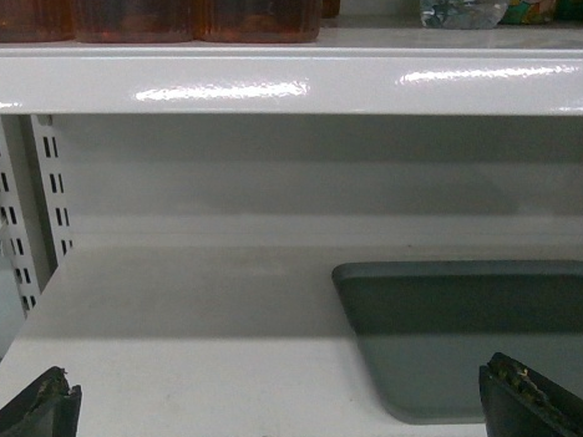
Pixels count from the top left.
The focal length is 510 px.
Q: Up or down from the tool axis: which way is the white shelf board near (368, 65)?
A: Up.
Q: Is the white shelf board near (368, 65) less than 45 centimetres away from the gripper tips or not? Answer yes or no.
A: Yes.
